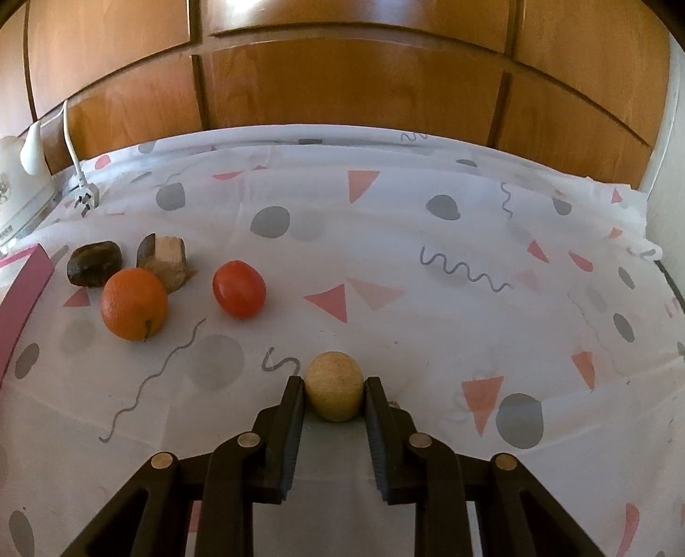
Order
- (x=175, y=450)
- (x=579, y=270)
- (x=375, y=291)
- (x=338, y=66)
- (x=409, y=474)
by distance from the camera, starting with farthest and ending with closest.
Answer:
1. (x=338, y=66)
2. (x=579, y=270)
3. (x=375, y=291)
4. (x=175, y=450)
5. (x=409, y=474)

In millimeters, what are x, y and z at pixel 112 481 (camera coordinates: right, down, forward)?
(-101, 85, 71)

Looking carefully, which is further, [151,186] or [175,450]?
[151,186]

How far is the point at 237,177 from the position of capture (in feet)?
0.695

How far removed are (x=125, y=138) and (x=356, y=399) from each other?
47.0 cm

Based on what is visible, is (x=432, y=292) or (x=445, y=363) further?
(x=432, y=292)

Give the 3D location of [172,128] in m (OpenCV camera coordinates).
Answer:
(-0.232, -0.217, 0.314)

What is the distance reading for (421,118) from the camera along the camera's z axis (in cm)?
31.9

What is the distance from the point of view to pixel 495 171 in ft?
0.996

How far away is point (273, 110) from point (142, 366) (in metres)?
0.324

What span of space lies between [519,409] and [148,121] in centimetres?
50.0

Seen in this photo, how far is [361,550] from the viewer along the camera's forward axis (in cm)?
7.0

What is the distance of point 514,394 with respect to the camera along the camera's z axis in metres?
0.119

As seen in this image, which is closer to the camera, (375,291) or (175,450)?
(175,450)

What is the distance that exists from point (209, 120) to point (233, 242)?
0.811ft

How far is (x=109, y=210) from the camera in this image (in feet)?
0.670

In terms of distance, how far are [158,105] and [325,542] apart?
471 millimetres

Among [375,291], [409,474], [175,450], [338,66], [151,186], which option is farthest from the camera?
[338,66]

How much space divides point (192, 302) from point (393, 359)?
117mm

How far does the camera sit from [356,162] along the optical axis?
0.279 metres

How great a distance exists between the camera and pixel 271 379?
4.85 inches

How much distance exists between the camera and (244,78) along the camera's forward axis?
0.924 ft

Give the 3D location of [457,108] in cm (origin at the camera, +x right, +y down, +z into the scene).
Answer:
(14.8, -22.2, 30.4)
